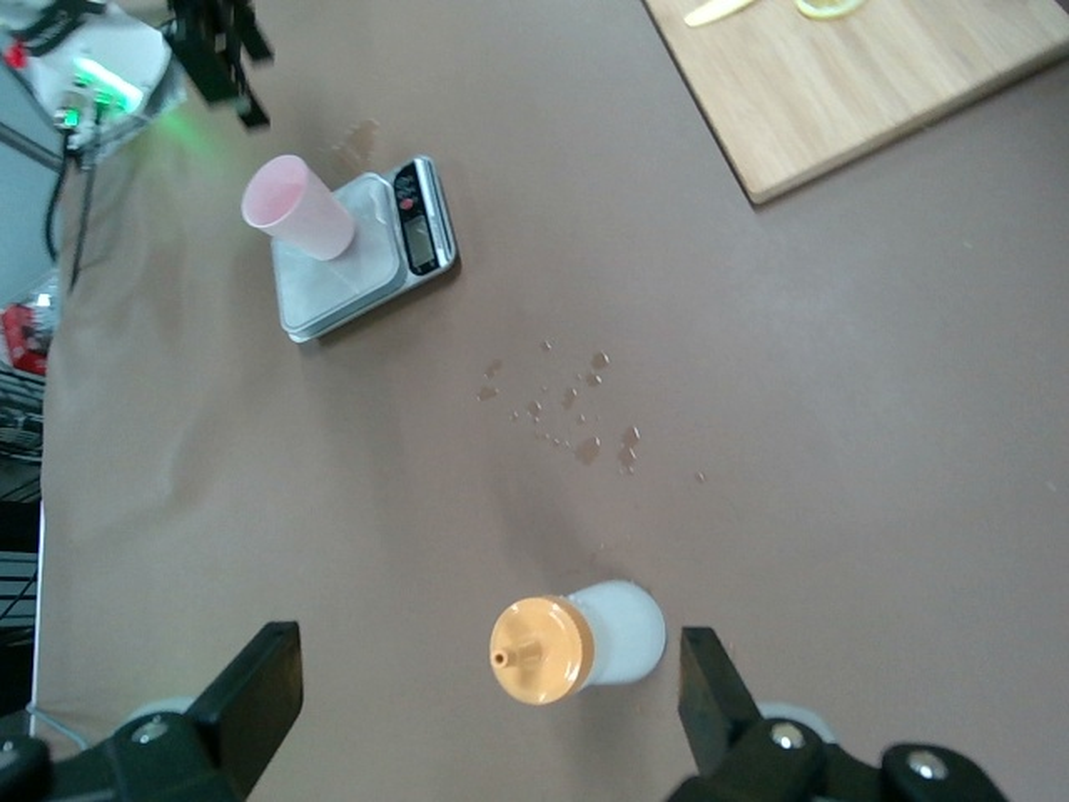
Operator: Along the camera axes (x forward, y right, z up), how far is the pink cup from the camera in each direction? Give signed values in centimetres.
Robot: (59.0, -23.0, 18.6)
